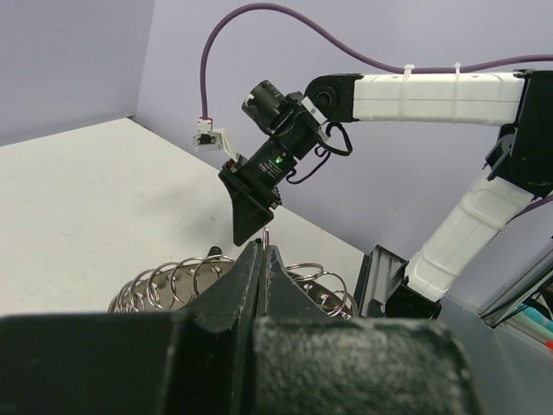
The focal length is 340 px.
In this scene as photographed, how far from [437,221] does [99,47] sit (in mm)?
832

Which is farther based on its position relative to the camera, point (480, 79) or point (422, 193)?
point (422, 193)

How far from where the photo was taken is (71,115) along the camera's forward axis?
747 mm

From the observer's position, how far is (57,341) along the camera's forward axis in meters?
0.032

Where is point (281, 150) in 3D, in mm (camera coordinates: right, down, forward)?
(9, -86, 482)

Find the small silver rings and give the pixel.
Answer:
(173, 278)

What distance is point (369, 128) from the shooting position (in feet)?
2.414

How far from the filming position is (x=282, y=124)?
1.552 ft

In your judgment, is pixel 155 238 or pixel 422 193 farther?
pixel 422 193

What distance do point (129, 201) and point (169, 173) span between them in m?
0.145

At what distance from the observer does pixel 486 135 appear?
0.662 meters

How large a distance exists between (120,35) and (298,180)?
1.700ft

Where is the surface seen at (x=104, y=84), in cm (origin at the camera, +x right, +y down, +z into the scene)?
(-39.7, -29.5, 78.3)

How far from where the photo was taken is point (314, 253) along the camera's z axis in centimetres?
72.5

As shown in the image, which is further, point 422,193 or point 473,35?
point 422,193

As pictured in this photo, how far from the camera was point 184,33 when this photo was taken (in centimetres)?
79.6

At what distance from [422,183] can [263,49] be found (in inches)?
18.05

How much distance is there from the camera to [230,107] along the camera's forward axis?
83.0 cm
